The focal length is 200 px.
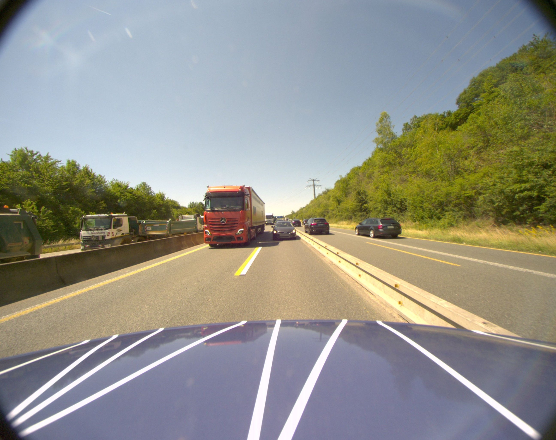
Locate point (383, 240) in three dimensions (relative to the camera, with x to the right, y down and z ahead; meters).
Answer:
(6.99, 1.20, 13.02)

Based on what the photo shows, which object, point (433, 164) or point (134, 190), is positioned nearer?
point (433, 164)

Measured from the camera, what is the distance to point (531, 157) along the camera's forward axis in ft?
35.2

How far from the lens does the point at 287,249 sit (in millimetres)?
11015

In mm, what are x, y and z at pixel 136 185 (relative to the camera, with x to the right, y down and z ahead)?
(-34748, -9003, 47430)

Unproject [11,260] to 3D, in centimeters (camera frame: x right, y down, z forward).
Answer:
(-925, 132, 675)

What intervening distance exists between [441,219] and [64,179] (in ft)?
177

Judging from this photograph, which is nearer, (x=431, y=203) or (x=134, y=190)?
(x=431, y=203)

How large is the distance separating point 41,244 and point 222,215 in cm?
703

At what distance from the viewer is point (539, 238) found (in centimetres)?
899

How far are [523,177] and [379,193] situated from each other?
17977 mm

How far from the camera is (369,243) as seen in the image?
473 inches

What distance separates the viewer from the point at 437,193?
15.3 meters

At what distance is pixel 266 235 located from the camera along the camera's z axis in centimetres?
2166

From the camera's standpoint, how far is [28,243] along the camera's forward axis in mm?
7223

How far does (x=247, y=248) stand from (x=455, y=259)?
9.71 metres

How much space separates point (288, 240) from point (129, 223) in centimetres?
1389

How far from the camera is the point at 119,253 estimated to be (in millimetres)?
7290

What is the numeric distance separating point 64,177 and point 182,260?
134 feet

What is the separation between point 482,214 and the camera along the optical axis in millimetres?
12837

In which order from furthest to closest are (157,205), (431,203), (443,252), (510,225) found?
(157,205), (431,203), (510,225), (443,252)

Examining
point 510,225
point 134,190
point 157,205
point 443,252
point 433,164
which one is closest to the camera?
point 443,252

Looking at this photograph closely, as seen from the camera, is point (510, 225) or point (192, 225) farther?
point (192, 225)
